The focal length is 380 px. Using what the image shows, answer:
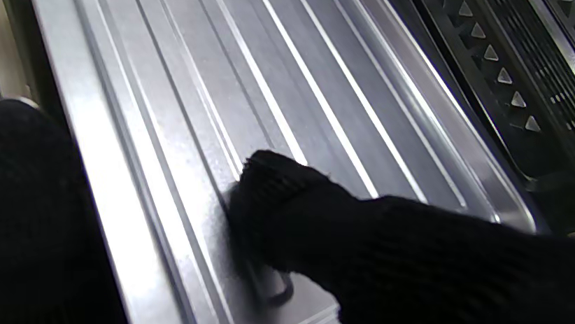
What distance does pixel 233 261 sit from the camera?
0.106m

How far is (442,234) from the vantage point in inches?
2.66

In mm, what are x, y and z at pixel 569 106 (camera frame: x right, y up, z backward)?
(188, 37, -264)

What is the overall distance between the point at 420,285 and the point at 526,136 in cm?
26.3

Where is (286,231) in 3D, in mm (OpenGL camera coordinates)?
(0, -16, -90)

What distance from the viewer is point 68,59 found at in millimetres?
104

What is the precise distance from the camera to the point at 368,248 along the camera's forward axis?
73 millimetres

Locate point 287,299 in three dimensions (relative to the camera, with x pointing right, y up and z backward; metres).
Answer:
(0.000, -0.041, -0.111)

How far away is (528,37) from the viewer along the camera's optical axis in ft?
0.899

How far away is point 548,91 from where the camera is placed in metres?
0.269

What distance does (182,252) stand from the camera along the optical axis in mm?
97

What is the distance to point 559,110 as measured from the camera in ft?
0.874

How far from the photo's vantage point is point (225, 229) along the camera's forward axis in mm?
108
